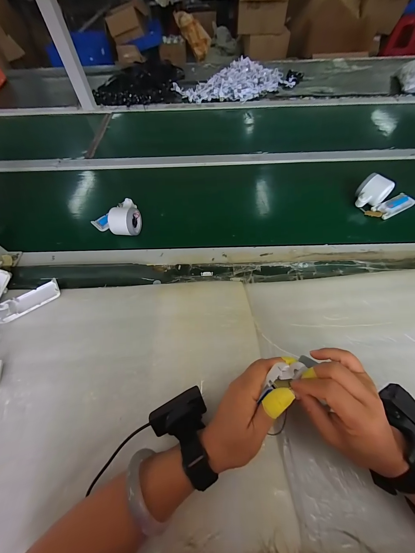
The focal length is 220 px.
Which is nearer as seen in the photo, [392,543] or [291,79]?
[392,543]

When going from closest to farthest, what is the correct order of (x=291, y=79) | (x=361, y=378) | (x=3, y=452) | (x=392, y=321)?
(x=361, y=378) → (x=3, y=452) → (x=392, y=321) → (x=291, y=79)

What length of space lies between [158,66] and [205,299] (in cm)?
109.6

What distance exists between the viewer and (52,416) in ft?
1.01

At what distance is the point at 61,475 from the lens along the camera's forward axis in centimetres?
27.6

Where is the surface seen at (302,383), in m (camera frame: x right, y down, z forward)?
(0.105, 0.118, 0.246)

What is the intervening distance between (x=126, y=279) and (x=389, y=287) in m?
0.49

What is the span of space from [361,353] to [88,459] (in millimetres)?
422

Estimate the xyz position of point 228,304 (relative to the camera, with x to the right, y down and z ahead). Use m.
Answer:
(0.036, 0.049, 0.389)

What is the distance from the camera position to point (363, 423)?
0.21m

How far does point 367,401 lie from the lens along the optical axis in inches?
8.49

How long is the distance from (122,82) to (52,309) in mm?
987

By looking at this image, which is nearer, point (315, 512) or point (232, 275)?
point (315, 512)

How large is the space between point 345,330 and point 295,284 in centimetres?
10.9

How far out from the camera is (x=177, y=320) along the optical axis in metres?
0.37

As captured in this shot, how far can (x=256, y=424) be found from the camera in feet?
0.75

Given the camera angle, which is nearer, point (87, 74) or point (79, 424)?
point (79, 424)

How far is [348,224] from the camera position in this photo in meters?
0.55

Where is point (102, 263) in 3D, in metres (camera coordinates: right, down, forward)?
(-0.213, -0.027, 0.450)

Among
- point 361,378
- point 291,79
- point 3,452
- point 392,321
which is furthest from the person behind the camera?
point 291,79

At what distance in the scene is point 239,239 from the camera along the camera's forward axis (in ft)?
1.63

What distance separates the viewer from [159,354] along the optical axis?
349mm

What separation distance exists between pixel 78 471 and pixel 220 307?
28.4 cm
